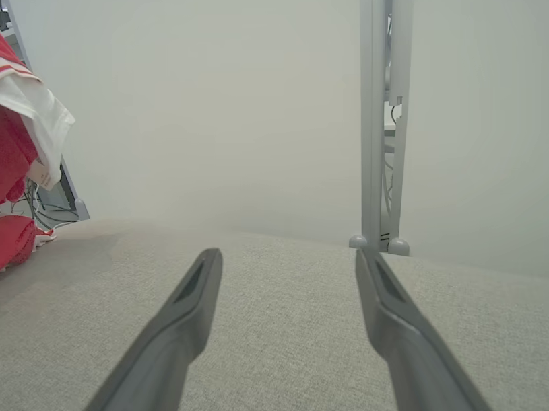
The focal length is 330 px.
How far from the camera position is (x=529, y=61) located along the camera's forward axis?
0.43 meters

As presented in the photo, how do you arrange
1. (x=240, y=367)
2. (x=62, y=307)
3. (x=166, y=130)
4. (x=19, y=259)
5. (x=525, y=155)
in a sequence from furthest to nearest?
(x=166, y=130), (x=525, y=155), (x=19, y=259), (x=62, y=307), (x=240, y=367)

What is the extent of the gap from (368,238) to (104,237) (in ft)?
1.51

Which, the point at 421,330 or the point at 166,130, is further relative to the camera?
the point at 166,130

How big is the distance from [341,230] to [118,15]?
0.68m

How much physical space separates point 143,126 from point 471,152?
0.72 meters

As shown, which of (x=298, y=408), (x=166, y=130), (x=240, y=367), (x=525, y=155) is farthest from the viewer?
(x=166, y=130)

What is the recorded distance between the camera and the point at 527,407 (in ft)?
0.60

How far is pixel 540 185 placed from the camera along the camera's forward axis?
1.575 feet

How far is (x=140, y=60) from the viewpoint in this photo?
0.75 meters

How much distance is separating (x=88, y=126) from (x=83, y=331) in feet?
2.69

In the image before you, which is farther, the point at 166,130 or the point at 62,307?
the point at 166,130

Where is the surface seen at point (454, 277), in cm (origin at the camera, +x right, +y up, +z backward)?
(17.2, -6.9, -31.7)

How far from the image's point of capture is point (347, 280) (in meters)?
0.32

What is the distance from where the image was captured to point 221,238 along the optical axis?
1.443 ft

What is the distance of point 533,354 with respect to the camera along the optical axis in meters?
0.22

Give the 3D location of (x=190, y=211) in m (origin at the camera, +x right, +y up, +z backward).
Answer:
(-0.219, -0.016, -0.873)

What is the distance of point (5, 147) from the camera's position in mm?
375

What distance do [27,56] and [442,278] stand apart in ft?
3.80

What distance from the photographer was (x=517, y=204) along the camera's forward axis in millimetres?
507

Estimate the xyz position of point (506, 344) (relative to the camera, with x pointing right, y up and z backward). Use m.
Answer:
(0.164, -0.098, -0.232)

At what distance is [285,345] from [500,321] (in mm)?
167

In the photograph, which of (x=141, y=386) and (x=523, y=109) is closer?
(x=141, y=386)
